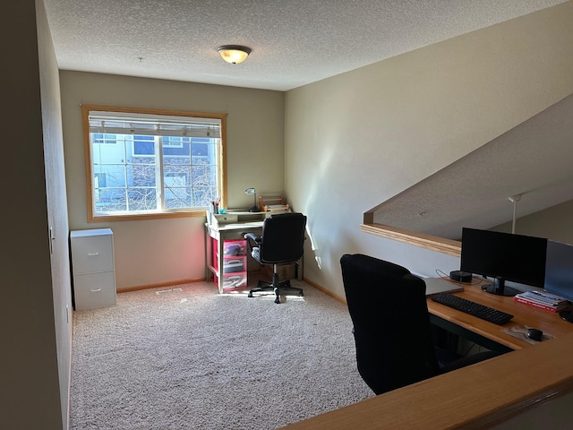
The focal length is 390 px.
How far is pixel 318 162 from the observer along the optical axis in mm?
4379

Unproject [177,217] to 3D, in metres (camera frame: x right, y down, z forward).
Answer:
(-1.28, 0.03, 4.56)

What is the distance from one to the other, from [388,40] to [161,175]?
2.91 meters

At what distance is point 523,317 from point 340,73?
2.76m

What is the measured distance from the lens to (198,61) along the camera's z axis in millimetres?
3400

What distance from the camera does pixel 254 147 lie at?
489 centimetres

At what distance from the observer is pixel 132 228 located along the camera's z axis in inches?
171

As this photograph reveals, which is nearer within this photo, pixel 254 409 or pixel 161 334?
pixel 254 409

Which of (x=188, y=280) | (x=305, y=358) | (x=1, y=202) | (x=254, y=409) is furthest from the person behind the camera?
(x=188, y=280)

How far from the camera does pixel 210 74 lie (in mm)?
3973

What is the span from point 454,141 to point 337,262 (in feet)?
6.36

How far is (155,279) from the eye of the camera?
454cm

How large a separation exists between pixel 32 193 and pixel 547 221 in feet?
16.4

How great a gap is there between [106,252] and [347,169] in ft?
8.42

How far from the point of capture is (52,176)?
2098 mm

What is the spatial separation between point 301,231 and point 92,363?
2277mm

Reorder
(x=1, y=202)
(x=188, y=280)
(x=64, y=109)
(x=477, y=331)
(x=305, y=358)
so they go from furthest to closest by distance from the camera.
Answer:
(x=188, y=280)
(x=64, y=109)
(x=305, y=358)
(x=477, y=331)
(x=1, y=202)

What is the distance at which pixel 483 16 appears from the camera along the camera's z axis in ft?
7.32

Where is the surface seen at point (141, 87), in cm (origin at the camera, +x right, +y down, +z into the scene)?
(-157, -139, 420)

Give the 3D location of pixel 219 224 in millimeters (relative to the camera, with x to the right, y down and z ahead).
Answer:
(-782, 110, 4531)

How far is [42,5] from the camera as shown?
203 centimetres

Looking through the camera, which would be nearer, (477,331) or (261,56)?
(477,331)

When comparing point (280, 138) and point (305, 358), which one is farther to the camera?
point (280, 138)
